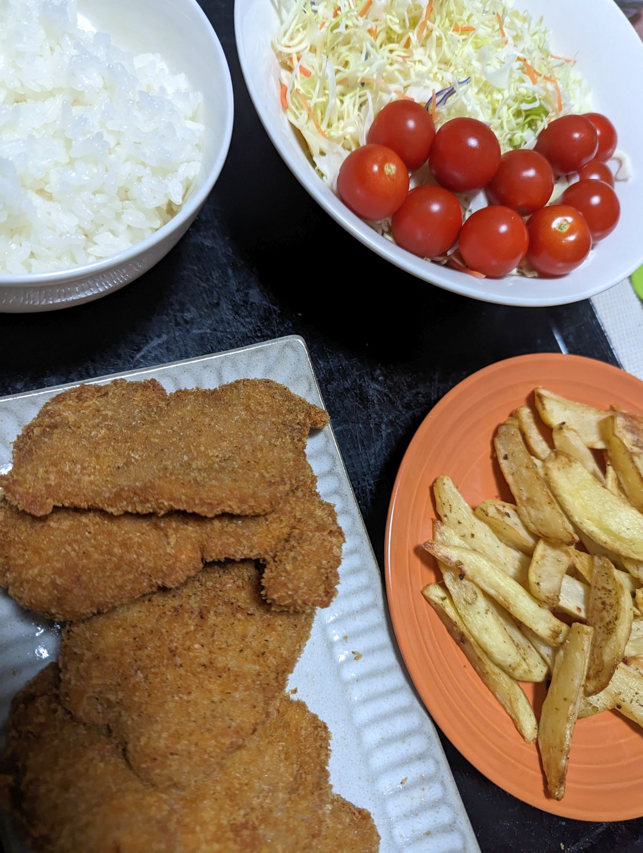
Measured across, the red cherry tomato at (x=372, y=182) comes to 0.026 metres.
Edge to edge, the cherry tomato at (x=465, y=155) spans 0.027 metres.
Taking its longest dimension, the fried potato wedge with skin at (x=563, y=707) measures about 0.064 metres.
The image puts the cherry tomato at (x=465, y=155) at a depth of 0.298 metres.
